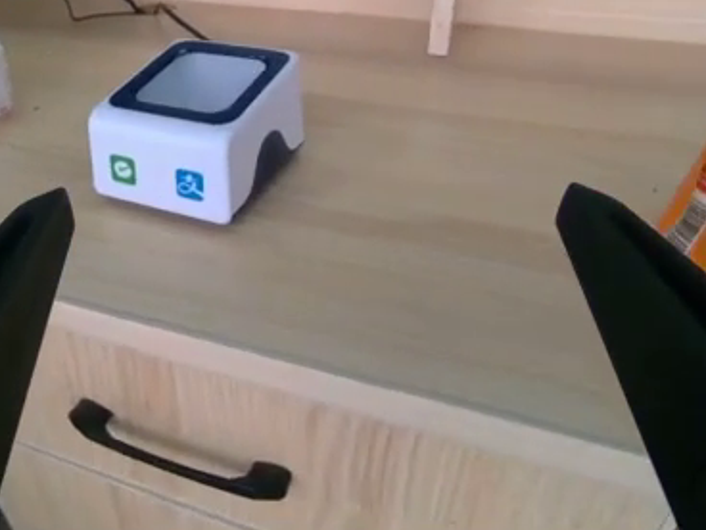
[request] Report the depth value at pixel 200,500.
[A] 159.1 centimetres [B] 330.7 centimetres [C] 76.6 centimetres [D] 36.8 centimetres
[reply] [D]
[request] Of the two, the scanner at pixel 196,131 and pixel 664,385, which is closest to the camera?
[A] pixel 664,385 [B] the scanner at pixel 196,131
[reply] [A]
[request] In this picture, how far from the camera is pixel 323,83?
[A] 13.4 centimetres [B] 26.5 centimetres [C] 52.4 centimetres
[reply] [C]
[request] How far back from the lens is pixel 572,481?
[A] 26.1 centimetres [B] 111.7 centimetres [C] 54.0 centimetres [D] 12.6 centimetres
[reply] [A]
